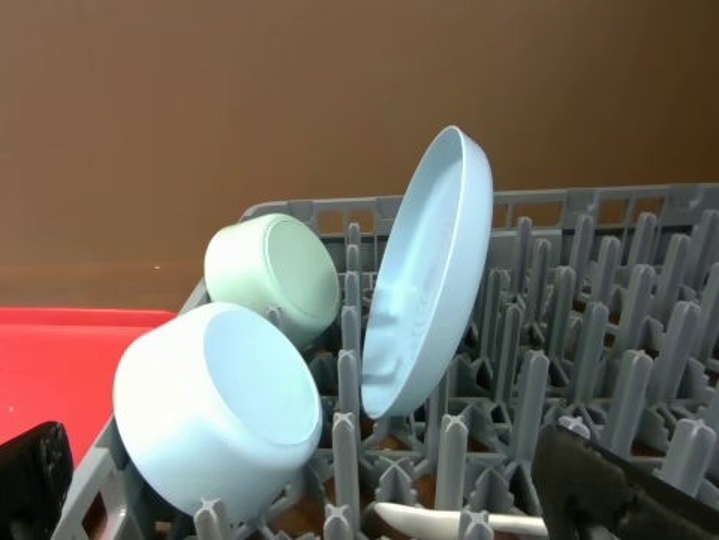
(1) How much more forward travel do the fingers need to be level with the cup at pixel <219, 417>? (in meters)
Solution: about 0.101 meters
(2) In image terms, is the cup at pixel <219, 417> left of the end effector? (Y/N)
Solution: Y
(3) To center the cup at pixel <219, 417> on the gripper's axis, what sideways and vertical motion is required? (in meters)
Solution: 0.038 meters left, 0.082 meters down
